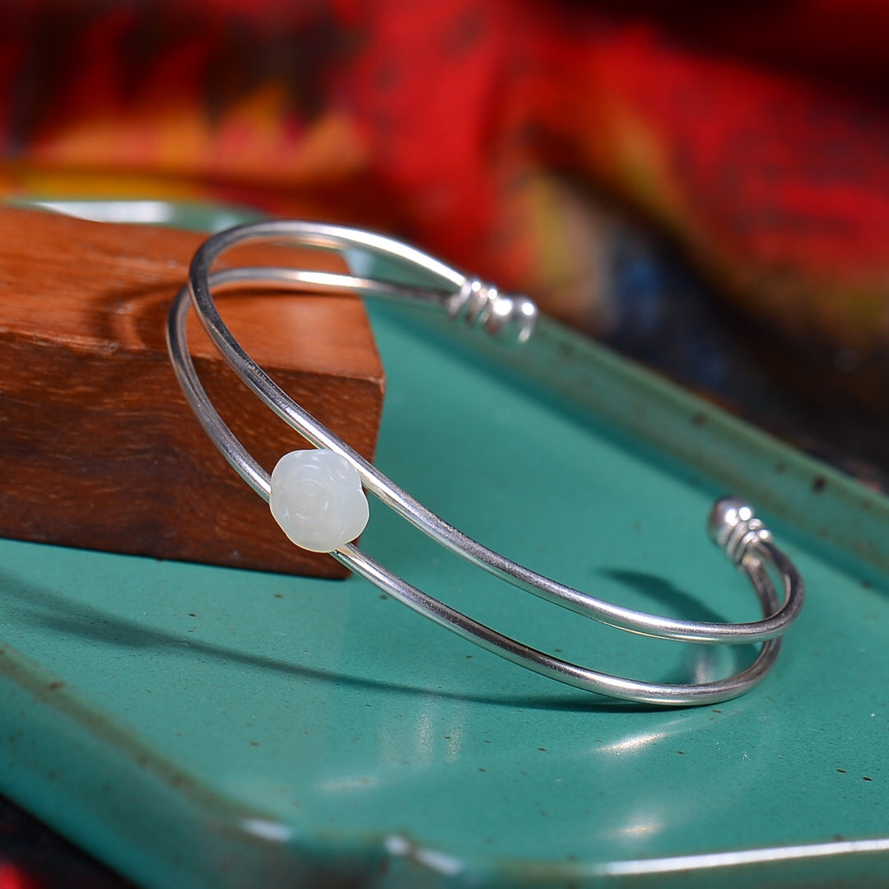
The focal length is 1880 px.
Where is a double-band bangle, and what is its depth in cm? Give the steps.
Location: (358, 475)
Endpoints: (180, 292), (754, 684)
Span in the image = sqrt((754 - 180)^2 + (684 - 292)^2) = 695 px
True span: about 5.9 cm
Depth = focal length * true span / span in the image = 1880 * 5.9 / 695 = 16.0 cm
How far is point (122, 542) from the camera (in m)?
0.171
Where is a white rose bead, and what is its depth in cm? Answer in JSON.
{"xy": [318, 500], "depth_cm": 15.3}
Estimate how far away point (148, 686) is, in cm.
15.1
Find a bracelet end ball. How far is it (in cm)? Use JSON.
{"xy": [734, 527], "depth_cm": 18.8}
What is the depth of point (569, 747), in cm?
15.5
